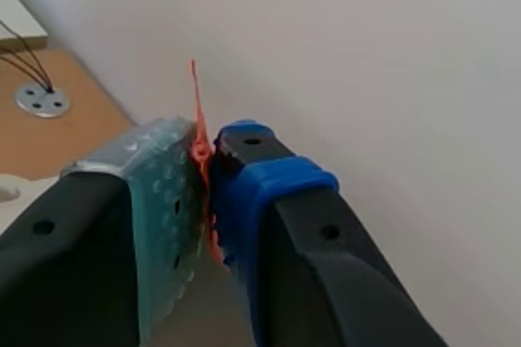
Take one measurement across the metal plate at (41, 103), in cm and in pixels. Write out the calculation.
Real size ≈ 7.5 cm
Opposite edges: (15, 94), (68, 109)
Size in pixels = √((68 - 15)² + (109 - 94)²) = 55 px
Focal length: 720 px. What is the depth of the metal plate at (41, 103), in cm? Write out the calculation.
Depth = focal length × real size / size in pixels = 720 × 7.5 / 55 = 98.2 cm
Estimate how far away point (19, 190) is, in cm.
55.7
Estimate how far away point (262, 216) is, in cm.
10.2
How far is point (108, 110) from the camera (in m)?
1.052
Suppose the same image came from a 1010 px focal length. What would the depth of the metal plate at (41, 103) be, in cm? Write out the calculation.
Depth = focal length × real size / size in pixels = 1010 × 7.5 / 55 = 137.7 cm
